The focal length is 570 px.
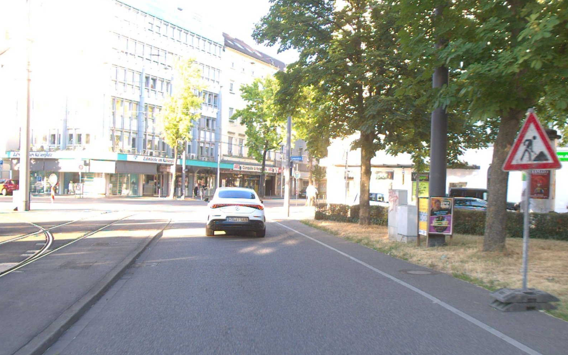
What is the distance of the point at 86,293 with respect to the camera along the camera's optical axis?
7928 millimetres

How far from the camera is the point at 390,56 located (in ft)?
64.0

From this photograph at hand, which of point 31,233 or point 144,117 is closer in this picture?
point 31,233

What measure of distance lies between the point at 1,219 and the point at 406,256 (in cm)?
1550

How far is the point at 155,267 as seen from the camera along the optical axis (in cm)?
1088

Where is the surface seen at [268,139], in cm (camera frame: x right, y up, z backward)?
(-199, 470, -7518)

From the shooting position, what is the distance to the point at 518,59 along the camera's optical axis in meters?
9.76

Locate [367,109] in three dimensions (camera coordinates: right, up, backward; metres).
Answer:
(2.74, 2.12, -18.70)

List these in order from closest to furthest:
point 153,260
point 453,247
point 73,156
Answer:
point 153,260 → point 453,247 → point 73,156

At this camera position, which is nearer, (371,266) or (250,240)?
(371,266)

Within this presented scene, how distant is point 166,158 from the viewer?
59.5 meters

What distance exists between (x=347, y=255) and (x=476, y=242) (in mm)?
3499

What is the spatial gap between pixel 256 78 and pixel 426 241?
62.4 m

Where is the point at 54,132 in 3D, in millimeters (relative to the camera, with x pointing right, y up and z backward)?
(-23049, 4314, -58632)

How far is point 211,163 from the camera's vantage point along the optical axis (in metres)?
66.9

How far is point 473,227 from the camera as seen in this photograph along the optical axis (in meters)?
18.6

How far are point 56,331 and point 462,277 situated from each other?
676 centimetres

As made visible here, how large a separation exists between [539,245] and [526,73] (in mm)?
4725

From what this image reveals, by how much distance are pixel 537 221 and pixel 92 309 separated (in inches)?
551

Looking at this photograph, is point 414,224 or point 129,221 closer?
point 414,224

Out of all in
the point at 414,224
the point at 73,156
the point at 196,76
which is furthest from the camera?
the point at 196,76

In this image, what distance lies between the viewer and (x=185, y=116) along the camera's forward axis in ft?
189

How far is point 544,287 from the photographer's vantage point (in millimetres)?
8424
